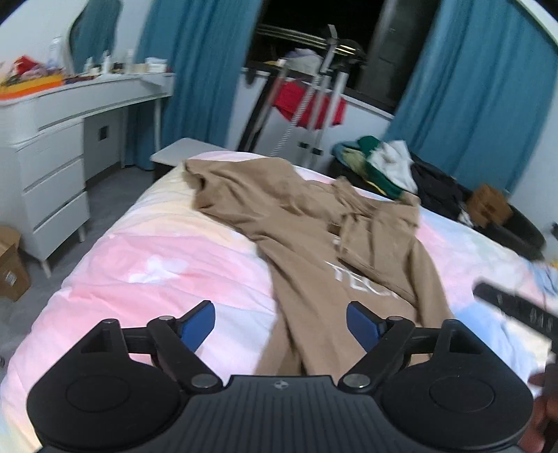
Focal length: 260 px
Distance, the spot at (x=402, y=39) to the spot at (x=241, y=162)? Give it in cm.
roughly 181 cm
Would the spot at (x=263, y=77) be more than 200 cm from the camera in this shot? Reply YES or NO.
NO
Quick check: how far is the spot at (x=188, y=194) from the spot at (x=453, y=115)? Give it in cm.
Somewhere around 186 cm.
